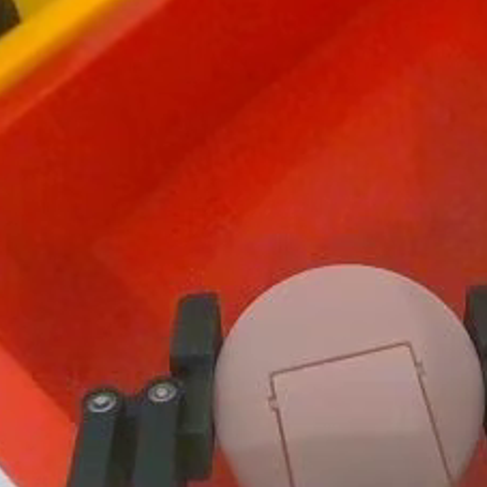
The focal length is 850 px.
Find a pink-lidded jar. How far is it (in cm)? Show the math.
Position in the image: (340, 421)
Edges: (215, 390), (479, 374)
Span in the image = √((479 − 215)² + (390 − 374)²) = 264 px
True span ≈ 4.6 cm
Depth = focal length × true span ÷ span in the image = 850 × 4.6 ÷ 264 = 14.8 cm
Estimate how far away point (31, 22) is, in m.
0.222
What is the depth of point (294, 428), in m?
0.142
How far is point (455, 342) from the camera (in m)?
0.150
